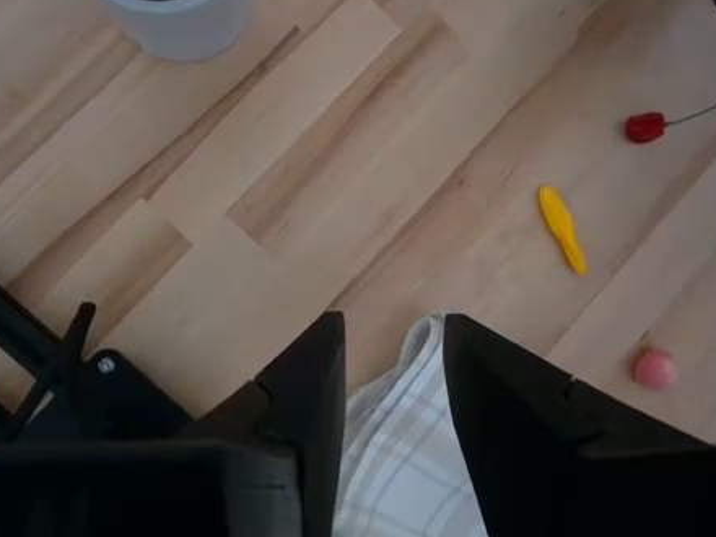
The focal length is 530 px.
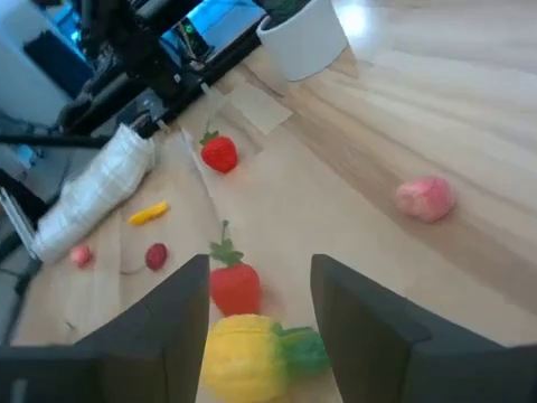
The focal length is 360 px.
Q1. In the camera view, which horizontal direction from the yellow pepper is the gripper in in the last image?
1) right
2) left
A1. 1

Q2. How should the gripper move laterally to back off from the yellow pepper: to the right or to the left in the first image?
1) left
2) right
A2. 1

